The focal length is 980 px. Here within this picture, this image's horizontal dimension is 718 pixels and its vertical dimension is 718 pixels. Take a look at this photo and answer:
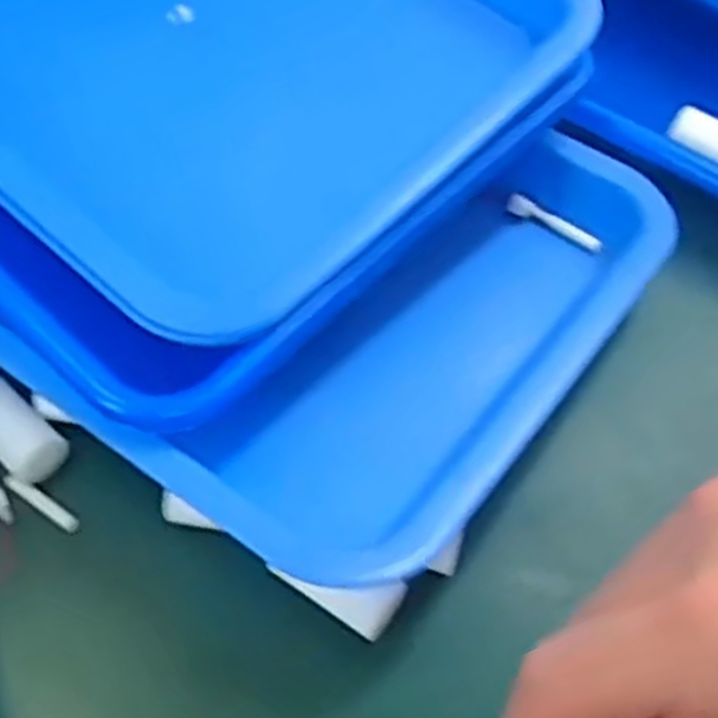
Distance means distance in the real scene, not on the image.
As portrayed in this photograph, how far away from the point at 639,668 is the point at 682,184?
0.26 m

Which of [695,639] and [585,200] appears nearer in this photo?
[695,639]

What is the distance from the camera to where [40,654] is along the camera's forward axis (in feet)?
1.07

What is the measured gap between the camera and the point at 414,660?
32.4 centimetres

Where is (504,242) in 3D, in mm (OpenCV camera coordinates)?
(59, -48, 403)

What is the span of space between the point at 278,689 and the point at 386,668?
36 millimetres

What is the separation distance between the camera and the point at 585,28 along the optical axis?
370 millimetres

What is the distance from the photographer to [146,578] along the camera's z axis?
33.6cm

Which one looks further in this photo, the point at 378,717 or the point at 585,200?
the point at 585,200

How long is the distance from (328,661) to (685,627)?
17.0cm

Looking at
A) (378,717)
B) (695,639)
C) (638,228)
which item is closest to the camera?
(695,639)

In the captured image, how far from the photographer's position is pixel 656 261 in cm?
37.3

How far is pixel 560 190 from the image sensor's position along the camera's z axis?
403 millimetres

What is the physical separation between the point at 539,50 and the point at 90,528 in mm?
238

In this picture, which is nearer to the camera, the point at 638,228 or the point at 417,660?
the point at 417,660

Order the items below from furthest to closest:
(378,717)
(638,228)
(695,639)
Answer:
(638,228) > (378,717) > (695,639)

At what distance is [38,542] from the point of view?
13.35 inches

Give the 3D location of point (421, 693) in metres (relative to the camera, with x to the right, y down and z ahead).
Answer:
(0.020, 0.106, 0.322)

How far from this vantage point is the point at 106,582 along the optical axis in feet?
1.10

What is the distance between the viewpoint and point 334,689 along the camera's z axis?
12.69 inches

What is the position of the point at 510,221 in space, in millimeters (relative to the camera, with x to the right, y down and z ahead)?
(62, -57, 408)

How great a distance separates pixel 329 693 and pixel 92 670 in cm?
7.9
